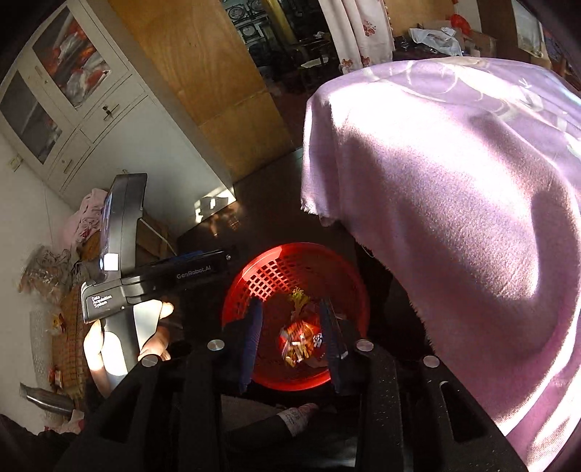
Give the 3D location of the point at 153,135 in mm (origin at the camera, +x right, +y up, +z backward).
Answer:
(-678, 551, -843)

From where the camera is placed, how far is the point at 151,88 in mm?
676

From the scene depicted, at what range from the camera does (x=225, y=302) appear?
0.318 m

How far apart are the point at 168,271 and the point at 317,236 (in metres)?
0.926

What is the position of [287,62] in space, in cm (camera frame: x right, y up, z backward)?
(-6.6, 274.2, -248.3)

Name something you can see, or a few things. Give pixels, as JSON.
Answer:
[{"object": "white cabinet", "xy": [108, 145]}]

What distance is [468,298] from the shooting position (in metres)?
0.077

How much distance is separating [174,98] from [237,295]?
4.277ft

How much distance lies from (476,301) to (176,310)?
123.6 centimetres

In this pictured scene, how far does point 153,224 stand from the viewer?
115.5 centimetres

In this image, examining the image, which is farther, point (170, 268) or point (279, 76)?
point (279, 76)

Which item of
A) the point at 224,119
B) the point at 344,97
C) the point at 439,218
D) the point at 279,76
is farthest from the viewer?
the point at 279,76

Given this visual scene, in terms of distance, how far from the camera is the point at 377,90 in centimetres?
13.5

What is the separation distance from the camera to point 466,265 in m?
0.076

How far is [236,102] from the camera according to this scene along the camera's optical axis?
3.963 ft

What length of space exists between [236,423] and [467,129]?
1.217ft

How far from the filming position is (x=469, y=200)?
0.076 m

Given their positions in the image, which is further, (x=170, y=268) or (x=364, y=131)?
(x=170, y=268)
